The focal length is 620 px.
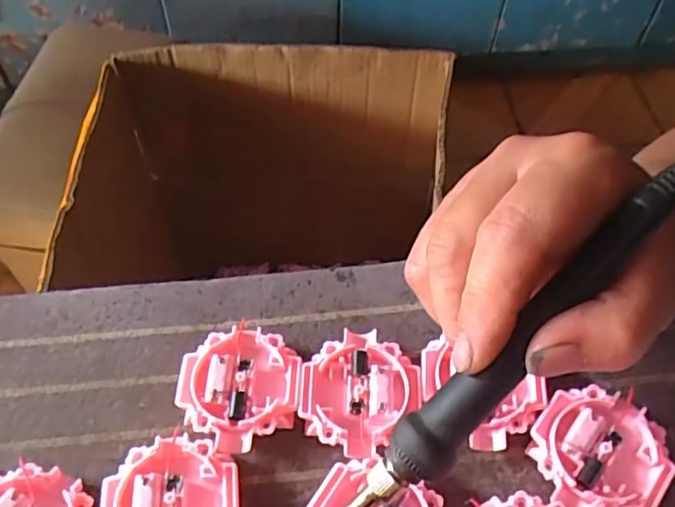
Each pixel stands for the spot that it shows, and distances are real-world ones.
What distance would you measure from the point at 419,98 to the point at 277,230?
307mm

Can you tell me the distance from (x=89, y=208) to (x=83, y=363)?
24.10 inches

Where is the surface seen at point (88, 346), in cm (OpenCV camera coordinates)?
(-11.8, 4.4, 29.3)

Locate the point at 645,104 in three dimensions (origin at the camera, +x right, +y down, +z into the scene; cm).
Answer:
(73.5, -35.4, 146.5)

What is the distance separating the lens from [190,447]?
25.3 cm

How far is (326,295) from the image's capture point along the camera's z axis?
308 mm

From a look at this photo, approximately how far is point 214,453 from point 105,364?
74 millimetres

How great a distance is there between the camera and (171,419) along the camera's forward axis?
27.3 centimetres

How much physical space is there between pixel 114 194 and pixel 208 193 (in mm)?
124

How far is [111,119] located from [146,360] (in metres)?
0.54

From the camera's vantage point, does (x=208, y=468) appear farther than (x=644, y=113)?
No

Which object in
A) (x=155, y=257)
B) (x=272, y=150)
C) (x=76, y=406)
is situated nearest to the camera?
(x=76, y=406)

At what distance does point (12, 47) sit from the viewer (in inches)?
46.57

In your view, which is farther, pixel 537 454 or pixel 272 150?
pixel 272 150

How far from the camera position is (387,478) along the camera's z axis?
20.5cm

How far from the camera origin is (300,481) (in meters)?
0.26

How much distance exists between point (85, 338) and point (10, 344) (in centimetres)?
3.5

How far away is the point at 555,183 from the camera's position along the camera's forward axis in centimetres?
18.7

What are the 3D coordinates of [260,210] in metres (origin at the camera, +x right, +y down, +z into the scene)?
(-0.112, -0.063, 0.901)

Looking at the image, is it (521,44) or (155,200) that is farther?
(521,44)

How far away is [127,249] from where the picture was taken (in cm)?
90.7

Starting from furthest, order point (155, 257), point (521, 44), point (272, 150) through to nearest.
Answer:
point (521, 44) → point (155, 257) → point (272, 150)

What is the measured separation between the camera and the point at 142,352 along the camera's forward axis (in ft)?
0.95
